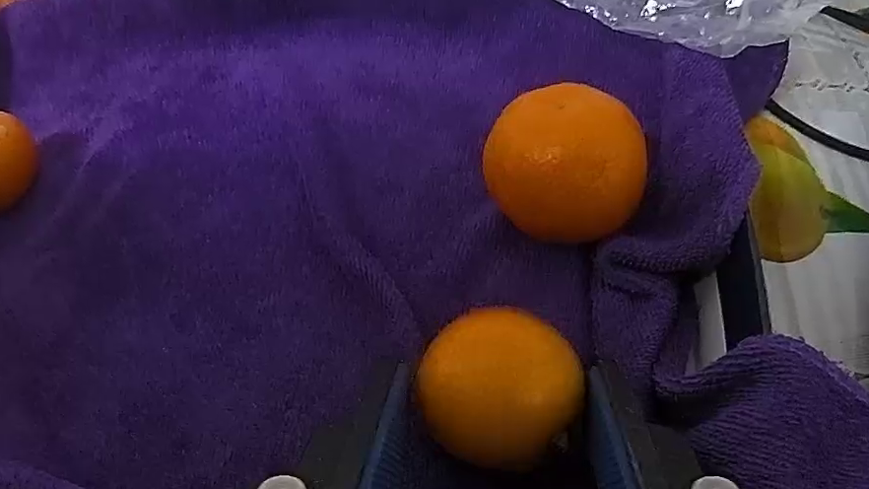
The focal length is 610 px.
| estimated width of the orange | 31mm |
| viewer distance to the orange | 106mm |
